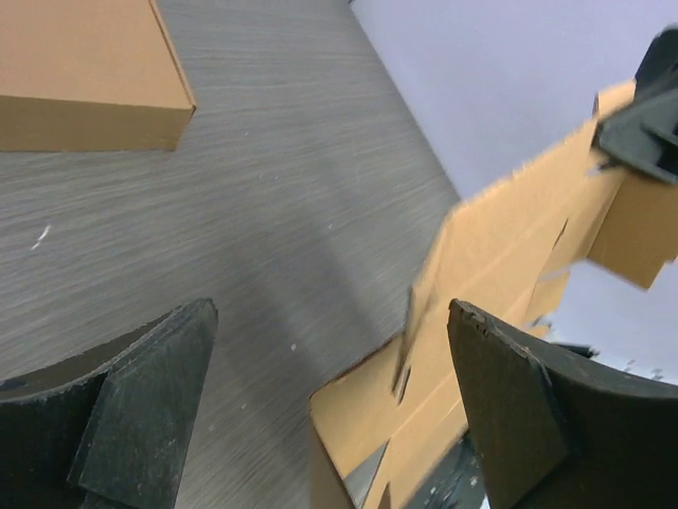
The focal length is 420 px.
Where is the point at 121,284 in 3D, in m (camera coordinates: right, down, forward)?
(-0.181, 0.023, 0.342)

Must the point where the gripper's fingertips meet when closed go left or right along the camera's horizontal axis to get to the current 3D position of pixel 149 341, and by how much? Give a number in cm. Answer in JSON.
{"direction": "left", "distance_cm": 4.3}

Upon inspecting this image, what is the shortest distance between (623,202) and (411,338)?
21.8cm

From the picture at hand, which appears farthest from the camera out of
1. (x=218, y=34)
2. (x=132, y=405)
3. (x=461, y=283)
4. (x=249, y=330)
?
(x=218, y=34)

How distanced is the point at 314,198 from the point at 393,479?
36.0 centimetres

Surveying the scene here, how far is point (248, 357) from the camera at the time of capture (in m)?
0.392

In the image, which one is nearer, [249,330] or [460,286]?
[460,286]

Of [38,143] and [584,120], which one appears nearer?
[38,143]

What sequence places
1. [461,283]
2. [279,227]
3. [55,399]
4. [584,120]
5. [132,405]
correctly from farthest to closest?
[584,120]
[279,227]
[461,283]
[132,405]
[55,399]

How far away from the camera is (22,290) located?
29.7 cm

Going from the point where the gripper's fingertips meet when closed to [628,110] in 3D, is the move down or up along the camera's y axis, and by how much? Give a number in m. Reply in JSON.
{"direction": "up", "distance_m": 0.104}

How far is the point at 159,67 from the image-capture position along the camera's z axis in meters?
0.376

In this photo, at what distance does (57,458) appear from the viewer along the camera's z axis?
6.4 centimetres

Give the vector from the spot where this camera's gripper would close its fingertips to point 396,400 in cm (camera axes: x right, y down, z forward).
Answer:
(3.1, 5.1, 5.2)

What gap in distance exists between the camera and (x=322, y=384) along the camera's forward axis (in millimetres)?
434

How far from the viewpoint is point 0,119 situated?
295 mm

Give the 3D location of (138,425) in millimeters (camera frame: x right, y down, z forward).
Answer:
(-44, 37, 89)

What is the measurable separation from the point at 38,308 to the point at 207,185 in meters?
0.194

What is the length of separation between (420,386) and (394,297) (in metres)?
0.353

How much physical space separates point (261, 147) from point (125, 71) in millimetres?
181

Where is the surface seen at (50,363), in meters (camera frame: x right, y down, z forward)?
(-0.205, 0.075, 0.291)

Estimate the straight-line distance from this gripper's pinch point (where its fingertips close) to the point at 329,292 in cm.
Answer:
34.2

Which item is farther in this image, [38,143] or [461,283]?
[38,143]

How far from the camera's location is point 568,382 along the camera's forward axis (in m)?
0.073

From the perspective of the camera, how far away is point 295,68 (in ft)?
2.031

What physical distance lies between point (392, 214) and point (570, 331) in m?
0.480

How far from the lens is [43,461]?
6.1 cm
